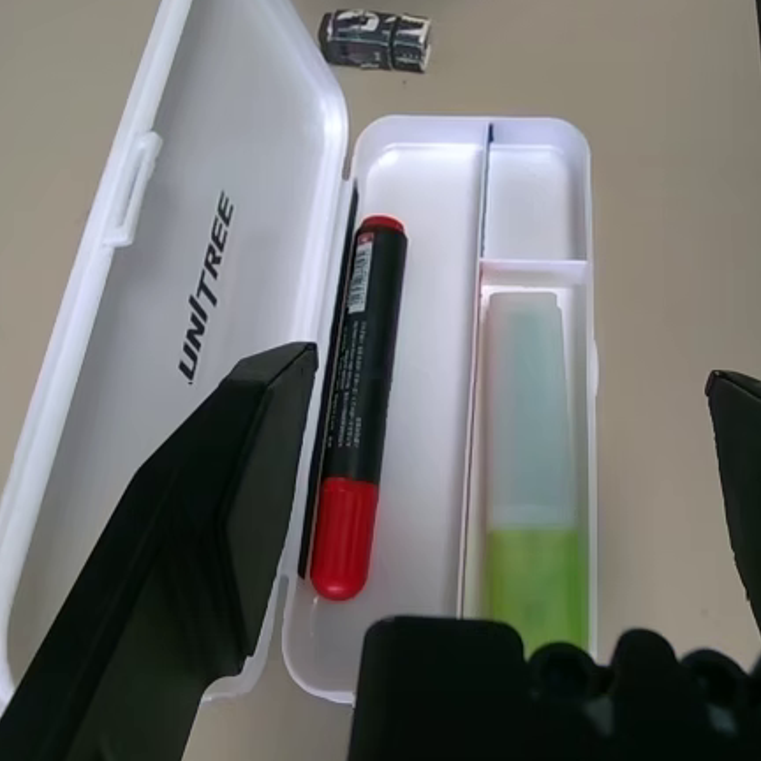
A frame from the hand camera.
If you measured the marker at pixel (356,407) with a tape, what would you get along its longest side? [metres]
About 0.126 m.
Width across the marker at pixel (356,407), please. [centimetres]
About 1.9 cm.
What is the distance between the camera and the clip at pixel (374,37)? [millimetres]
About 285 mm.
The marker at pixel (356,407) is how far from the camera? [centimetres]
About 21.7 cm.
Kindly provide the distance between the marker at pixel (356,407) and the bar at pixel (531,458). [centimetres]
About 5.6 cm.
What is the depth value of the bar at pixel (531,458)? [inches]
About 8.5 in.
